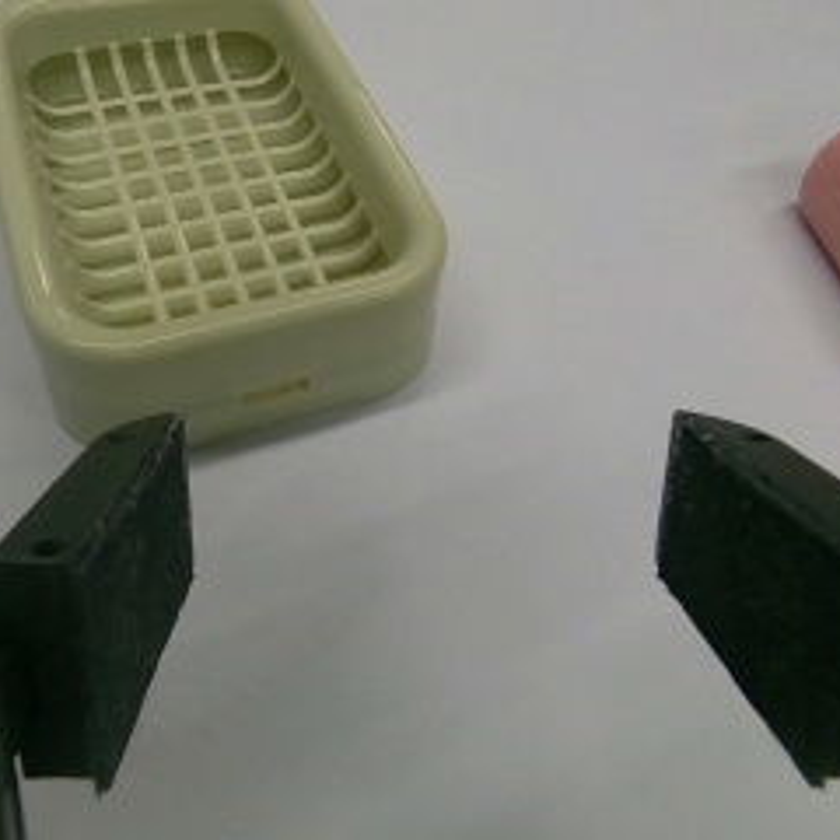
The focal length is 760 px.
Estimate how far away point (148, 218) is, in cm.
17.6
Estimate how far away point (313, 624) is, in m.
0.141
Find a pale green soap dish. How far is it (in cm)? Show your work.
Pixel: (218, 218)
Edges: (10, 240), (404, 160)
Apparent size = √((404 - 10)² + (240 - 160)²) = 402 px
Real size ≈ 8.3 cm
Distance = focal length × real size / apparent size = 760 × 8.3 / 402 = 15.7 cm
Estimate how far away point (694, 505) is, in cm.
9.3
